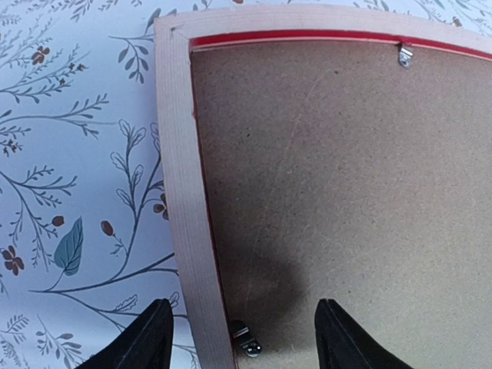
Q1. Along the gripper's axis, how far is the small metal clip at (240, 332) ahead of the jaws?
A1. 0.8 centimeters

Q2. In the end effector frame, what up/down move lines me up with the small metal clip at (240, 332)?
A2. 2.8 centimeters down

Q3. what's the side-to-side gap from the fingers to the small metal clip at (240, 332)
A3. 0.2 centimeters left

